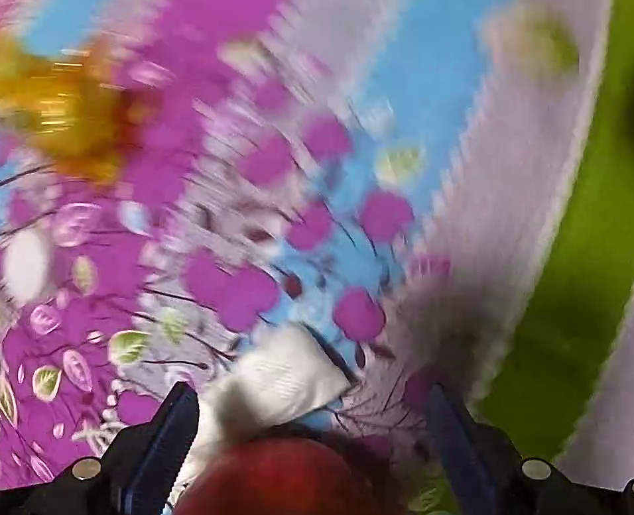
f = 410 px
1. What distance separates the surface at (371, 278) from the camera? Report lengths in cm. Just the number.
15.4
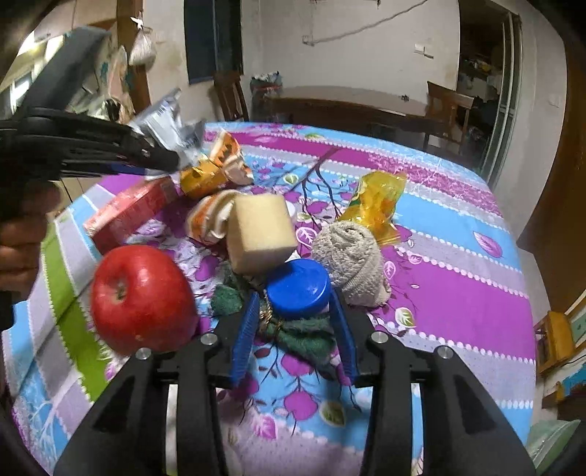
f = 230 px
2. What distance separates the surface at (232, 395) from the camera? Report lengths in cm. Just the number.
11.2
